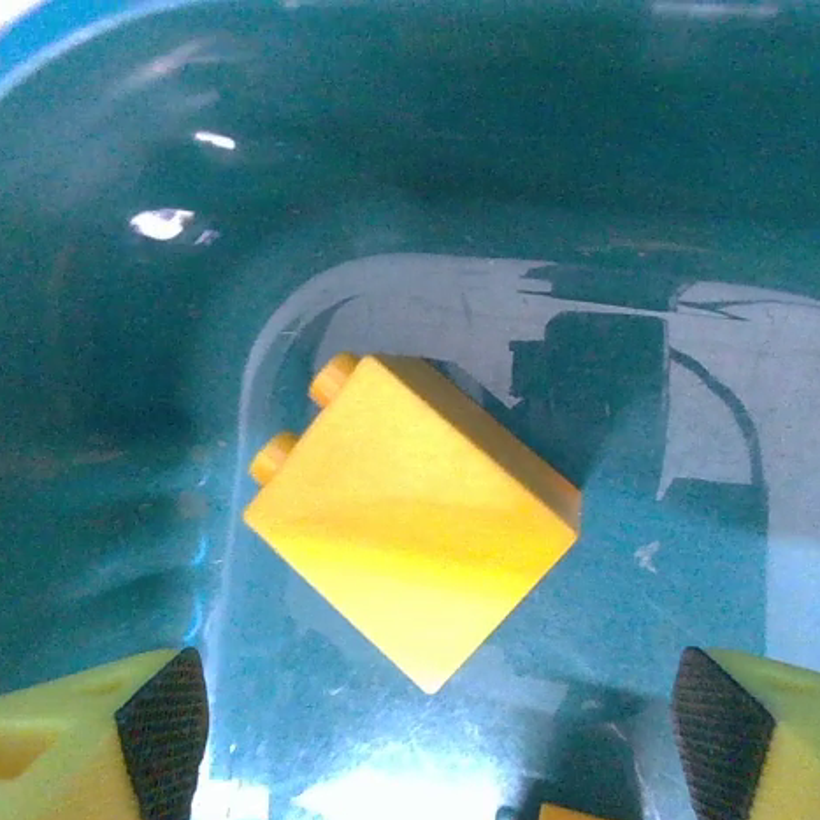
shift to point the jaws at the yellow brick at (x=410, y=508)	Left 0.4 cm, up 2.0 cm
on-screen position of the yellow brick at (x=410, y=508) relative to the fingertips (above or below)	Above
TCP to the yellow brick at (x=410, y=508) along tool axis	1.3 cm
